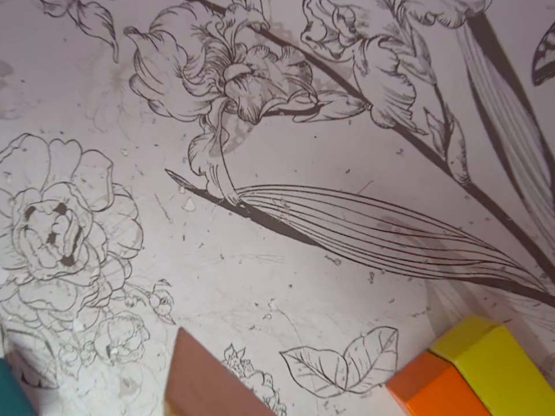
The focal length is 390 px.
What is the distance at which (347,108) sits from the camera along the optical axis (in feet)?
0.77

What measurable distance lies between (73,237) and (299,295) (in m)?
0.14

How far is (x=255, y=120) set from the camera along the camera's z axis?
0.756 feet

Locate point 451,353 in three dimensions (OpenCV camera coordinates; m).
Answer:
(0.087, 0.069, 0.202)

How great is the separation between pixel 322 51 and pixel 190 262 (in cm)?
13.6

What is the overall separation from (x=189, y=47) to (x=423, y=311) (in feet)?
0.64

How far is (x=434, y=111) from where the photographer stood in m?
0.24

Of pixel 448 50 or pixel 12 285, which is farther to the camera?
pixel 448 50

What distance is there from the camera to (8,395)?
0.19 m

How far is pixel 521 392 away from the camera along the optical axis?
0.19 metres

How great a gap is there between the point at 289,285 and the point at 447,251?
0.296 ft

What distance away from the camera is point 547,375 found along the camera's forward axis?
0.23m

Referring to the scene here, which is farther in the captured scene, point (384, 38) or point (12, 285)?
point (384, 38)

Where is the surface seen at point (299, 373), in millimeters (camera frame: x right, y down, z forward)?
(12, 88, 215)

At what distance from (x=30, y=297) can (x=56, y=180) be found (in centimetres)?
6.6

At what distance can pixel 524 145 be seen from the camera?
0.24 metres

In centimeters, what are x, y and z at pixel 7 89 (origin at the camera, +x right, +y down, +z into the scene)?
(-16.1, -6.6, 22.1)

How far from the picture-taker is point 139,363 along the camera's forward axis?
208mm

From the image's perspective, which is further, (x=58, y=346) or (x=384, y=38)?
(x=384, y=38)

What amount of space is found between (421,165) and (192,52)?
0.475 feet

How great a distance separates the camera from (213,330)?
0.21 metres
